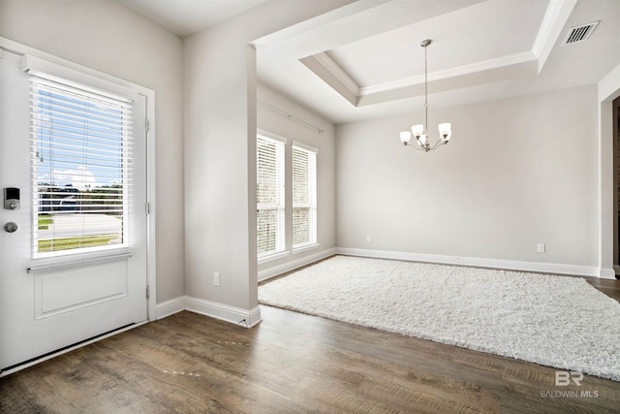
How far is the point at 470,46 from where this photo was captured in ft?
11.2

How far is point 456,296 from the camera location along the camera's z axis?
320 centimetres

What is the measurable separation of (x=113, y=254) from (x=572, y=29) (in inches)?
186

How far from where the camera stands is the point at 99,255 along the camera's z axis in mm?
2262

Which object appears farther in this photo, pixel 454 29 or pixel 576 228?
pixel 576 228

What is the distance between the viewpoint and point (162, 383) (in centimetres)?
171

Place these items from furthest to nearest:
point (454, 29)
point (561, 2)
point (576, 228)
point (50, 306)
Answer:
point (576, 228)
point (454, 29)
point (561, 2)
point (50, 306)

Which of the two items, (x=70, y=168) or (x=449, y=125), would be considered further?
(x=449, y=125)

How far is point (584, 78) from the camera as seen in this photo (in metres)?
3.77

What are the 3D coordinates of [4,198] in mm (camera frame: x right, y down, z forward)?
(-2016, -58, 1801)

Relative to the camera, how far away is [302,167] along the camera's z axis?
5.07m

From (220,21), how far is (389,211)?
423 cm

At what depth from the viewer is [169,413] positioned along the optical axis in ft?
4.77

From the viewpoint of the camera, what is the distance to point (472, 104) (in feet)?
15.7

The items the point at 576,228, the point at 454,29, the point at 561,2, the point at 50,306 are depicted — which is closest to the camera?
the point at 50,306

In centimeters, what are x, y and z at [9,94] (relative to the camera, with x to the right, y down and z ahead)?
(-200, -75, 181)

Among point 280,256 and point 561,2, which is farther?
point 280,256

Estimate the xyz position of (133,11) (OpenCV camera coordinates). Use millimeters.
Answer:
(-1616, -1789, 2496)

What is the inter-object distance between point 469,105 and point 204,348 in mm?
5345

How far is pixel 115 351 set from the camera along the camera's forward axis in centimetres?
208

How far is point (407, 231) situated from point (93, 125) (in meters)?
4.95

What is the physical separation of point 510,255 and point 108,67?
19.3 feet

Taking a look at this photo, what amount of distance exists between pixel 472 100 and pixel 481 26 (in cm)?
182
